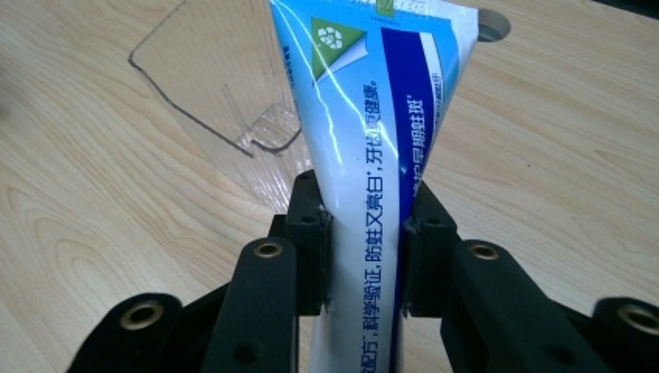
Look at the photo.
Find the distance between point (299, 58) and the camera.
Roughly 3.2 in from the viewpoint.
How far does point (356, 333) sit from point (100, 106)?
About 13.0 in, straight-line.
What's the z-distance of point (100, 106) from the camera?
12.1 in, roughly.
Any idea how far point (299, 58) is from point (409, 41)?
That's roughly 1.1 in.
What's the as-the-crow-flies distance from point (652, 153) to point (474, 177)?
It comes to 5.1 in.
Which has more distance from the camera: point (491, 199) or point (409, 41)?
Point (491, 199) is deeper.
